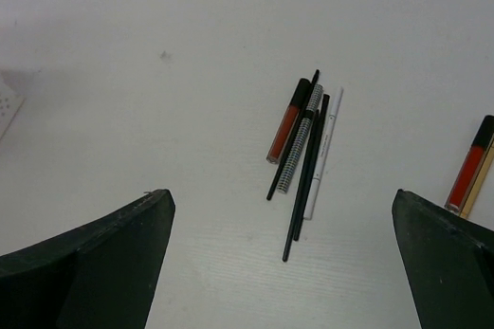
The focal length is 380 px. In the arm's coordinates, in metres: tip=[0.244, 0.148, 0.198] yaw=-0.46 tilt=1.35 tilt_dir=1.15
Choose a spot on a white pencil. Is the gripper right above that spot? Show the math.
White pencil: pixel (333, 110)
Where the gripper would land: (325, 277)
Offset right in the image ~ 0.018 m
Offset up in the image ~ 0.167 m
Image right, in the arm's axes = (cos(yaw), sin(yaw)) = (cos(-0.46), sin(-0.46)) = (0.896, -0.444)
Image up, in the arm's axes = (-sin(yaw), cos(yaw)) = (0.444, 0.896)
Move = offset right * image right + offset up * image up = 0.018 * (0.896, -0.444) + 0.167 * (0.444, 0.896) = (0.090, 0.142) m
Target = tip + move = (0.244, 0.148) + (0.090, 0.142) = (0.334, 0.290) m
Distance to move = sqrt(0.090**2 + 0.142**2) = 0.168 m
Lined up (within 0.02 m)? 0.168 >= 0.02, so no
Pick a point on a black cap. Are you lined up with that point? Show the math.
Black cap: pixel (483, 138)
Where the gripper would land: (325, 277)
Offset right in the image ~ 0.153 m
Offset up in the image ~ 0.117 m
Image right, in the arm's axes = (cos(yaw), sin(yaw)) = (cos(-0.46), sin(-0.46)) = (0.896, -0.444)
Image up, in the arm's axes = (-sin(yaw), cos(yaw)) = (0.444, 0.896)
Move = offset right * image right + offset up * image up = 0.153 * (0.896, -0.444) + 0.117 * (0.444, 0.896) = (0.189, 0.037) m
Target = tip + move = (0.244, 0.148) + (0.189, 0.037) = (0.433, 0.185) m
Distance to move = sqrt(0.189**2 + 0.037**2) = 0.193 m
Lined up (within 0.02 m)? 0.193 >= 0.02, so no
